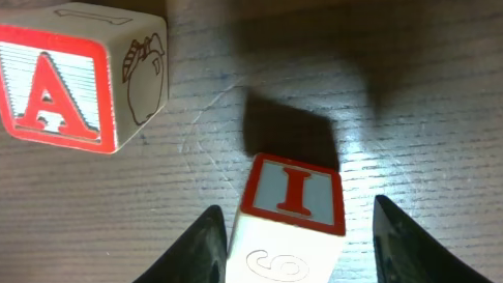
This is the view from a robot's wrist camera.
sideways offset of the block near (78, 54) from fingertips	45 millimetres left
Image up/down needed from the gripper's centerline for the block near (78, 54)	Up
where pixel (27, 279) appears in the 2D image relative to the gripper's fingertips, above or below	Below
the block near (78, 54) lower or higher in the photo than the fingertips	Higher
